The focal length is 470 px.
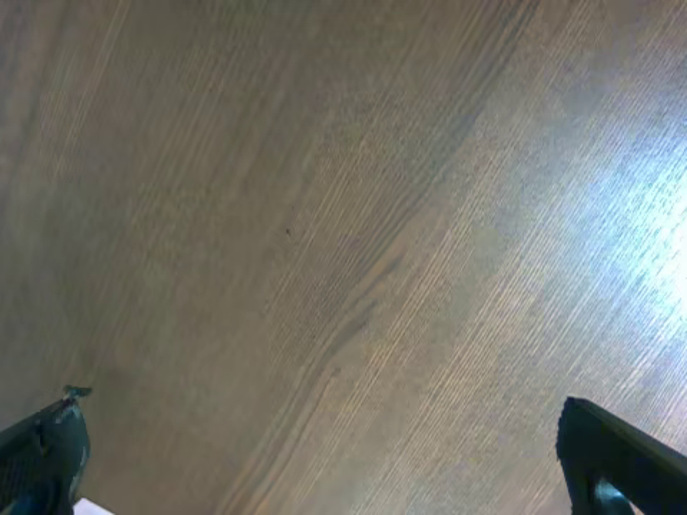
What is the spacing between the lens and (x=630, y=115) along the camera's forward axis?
0.326m

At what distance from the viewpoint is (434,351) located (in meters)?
0.352

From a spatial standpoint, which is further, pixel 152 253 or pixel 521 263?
pixel 152 253

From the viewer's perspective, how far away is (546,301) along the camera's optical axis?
34.2 cm

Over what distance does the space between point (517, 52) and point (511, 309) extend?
181 mm

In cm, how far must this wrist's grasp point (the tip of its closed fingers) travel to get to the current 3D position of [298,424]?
29.1

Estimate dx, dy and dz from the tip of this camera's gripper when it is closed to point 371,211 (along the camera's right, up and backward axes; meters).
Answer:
(0.027, 0.069, -0.252)

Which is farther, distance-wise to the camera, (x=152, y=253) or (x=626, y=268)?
(x=152, y=253)

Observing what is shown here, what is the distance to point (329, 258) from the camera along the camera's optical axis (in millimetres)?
352

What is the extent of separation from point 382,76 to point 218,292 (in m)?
0.205

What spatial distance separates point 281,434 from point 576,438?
1.023 ft

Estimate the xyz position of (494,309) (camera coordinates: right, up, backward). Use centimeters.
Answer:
(10.9, -3.8, -34.6)

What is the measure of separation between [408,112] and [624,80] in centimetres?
14.4

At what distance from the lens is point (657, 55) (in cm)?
32.1

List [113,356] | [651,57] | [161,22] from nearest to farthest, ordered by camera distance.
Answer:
[651,57], [161,22], [113,356]

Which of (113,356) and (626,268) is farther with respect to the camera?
(113,356)

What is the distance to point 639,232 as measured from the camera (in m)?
0.333

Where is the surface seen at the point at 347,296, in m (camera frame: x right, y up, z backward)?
(0.002, -0.030, -0.354)

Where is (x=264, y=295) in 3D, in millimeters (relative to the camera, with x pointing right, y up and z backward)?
(-62, -30, -359)

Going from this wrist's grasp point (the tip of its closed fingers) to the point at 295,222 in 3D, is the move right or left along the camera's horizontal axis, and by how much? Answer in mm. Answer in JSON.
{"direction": "left", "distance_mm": 30}

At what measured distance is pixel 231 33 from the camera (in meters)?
0.342

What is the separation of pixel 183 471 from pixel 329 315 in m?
0.184

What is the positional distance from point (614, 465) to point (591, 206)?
0.291m

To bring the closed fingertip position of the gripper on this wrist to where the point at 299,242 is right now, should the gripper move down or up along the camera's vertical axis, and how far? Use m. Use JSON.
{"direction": "up", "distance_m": 0.046}

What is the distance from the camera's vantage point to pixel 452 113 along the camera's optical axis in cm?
33.5

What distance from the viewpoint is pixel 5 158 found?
1.203 ft

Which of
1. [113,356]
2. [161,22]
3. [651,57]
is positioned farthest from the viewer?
[113,356]
